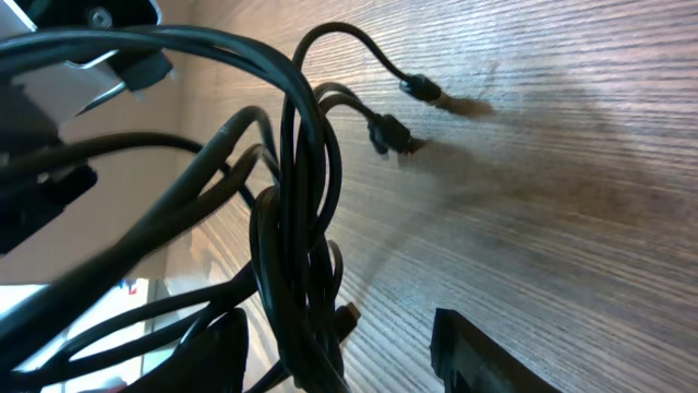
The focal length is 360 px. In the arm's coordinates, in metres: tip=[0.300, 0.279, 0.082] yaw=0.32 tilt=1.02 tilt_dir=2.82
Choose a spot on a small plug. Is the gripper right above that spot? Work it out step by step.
Small plug: at (420, 87)
Going straight down, the gripper lands at: (518, 291)
Offset right in the image ≈ -0.046 m
Offset up in the image ≈ 0.105 m
Image right, in the arm's axes = (cos(yaw), sin(yaw)) = (cos(0.32), sin(0.32)) = (0.949, 0.315)
Image up, in the arm's axes = (-sin(yaw), cos(yaw)) = (-0.315, 0.949)
Move = offset right · image right + offset up · image up = -0.046 · (0.949, 0.315) + 0.105 · (-0.315, 0.949) = (-0.077, 0.085) m
Target = tip + move = (0.300, 0.279) + (-0.077, 0.085) = (0.223, 0.364) m
Length of the move = √((-0.077)² + 0.085²) = 0.115 m
Lined up (within 0.02 m)? 0.115 ≥ 0.02, so no
